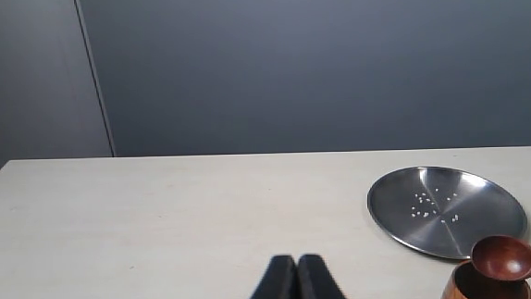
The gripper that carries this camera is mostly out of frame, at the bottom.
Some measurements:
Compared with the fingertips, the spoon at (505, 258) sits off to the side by 19.6 centimetres to the right.
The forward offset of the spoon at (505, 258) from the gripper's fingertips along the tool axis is 26.6 centimetres.
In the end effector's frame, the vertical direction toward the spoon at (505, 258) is down.
